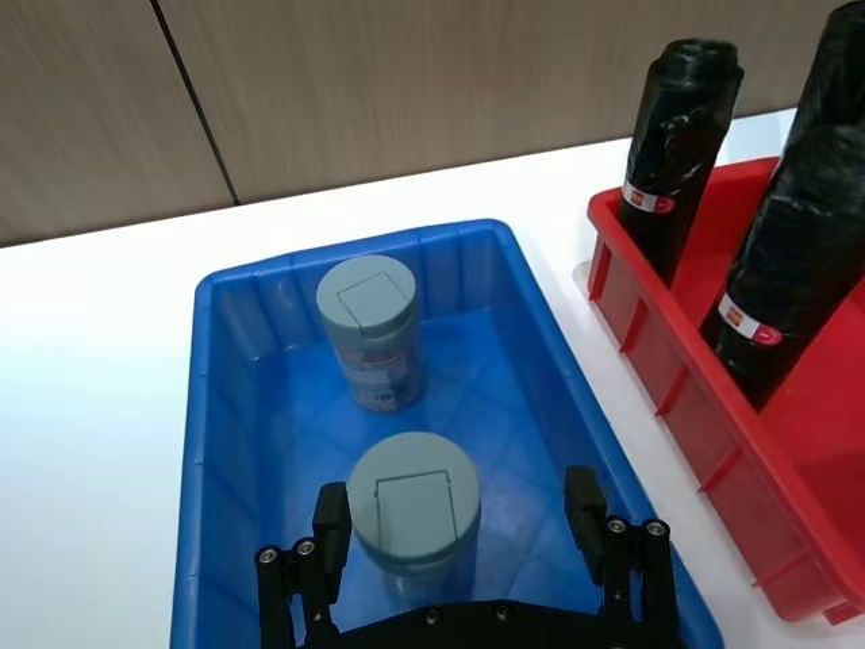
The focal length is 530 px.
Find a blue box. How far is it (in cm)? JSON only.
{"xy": [277, 429], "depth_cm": 29.5}
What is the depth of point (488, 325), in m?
0.339
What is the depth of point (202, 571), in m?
0.185
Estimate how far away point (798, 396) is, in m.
0.297
